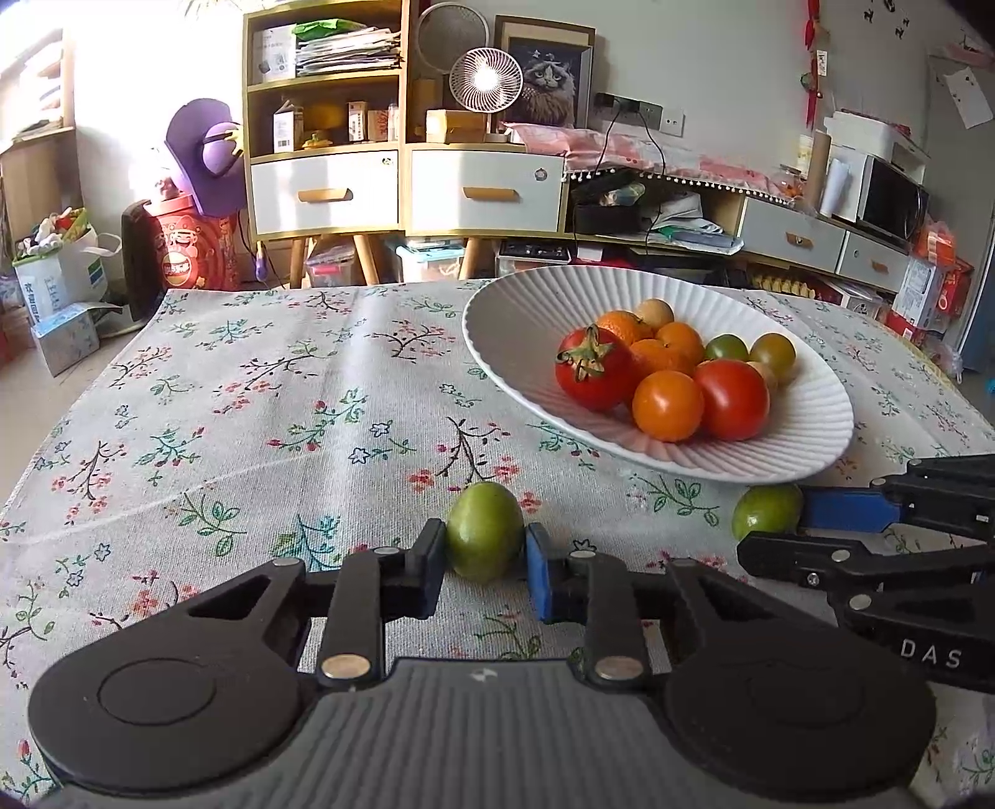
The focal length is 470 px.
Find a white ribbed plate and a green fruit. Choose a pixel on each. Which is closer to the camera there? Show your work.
White ribbed plate: at (516, 321), depth ≈ 24.1 cm
Green fruit: at (485, 526), depth ≈ 13.7 cm
Depths: 13.7 < 24.1
Closer: green fruit
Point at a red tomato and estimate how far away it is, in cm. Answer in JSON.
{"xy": [737, 400], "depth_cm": 17.4}
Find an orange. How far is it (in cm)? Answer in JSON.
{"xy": [675, 332], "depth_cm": 24.0}
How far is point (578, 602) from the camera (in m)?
0.096
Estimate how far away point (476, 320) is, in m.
0.218
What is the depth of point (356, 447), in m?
0.198
